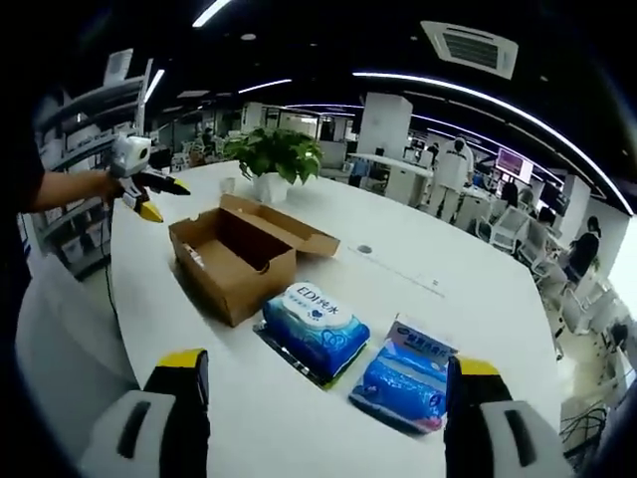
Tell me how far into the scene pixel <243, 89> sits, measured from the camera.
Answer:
Around 165.0 in.
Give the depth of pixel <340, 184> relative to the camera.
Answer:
Around 46.0 in.
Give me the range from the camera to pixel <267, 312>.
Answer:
Around 12.1 in.
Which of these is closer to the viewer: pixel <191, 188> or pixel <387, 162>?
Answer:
Pixel <191, 188>.
